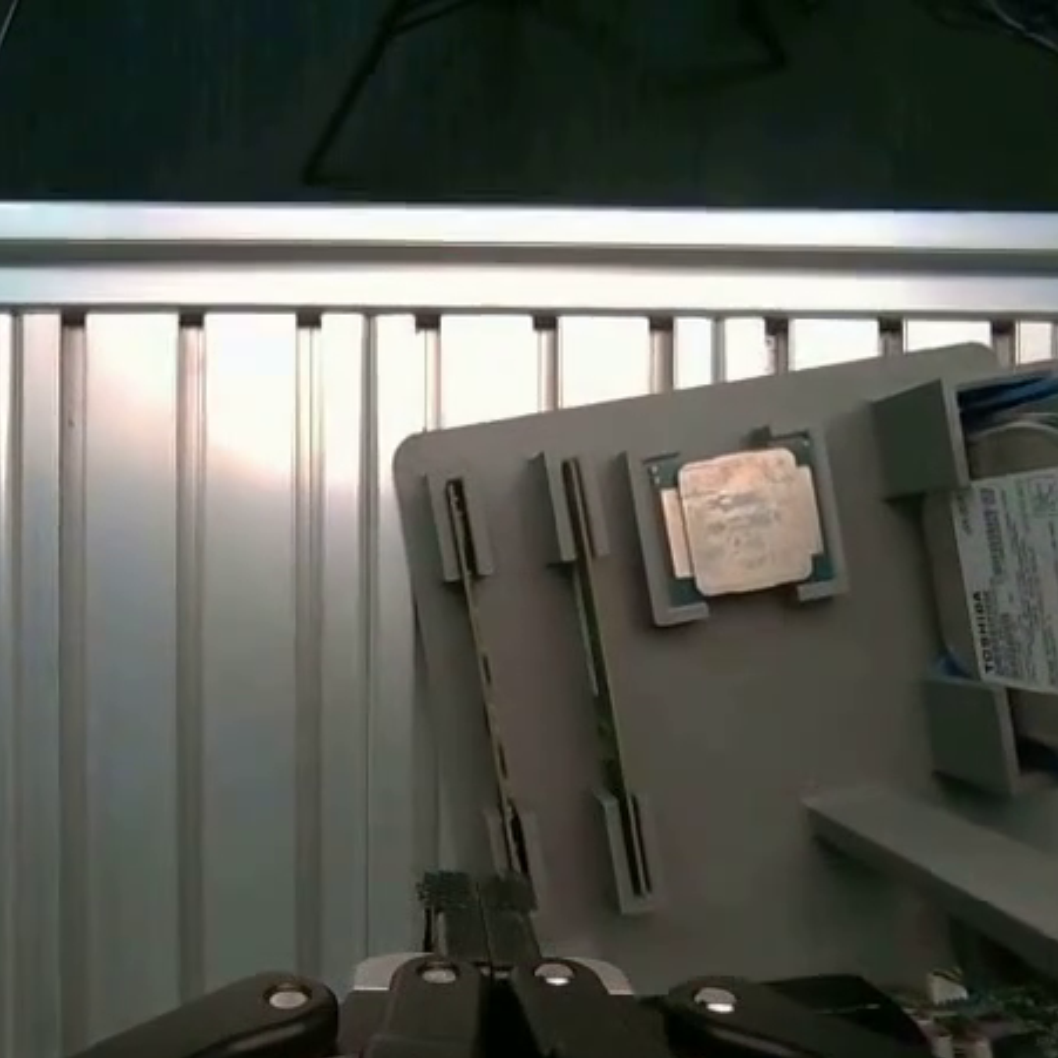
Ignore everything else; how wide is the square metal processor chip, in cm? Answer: 4.3
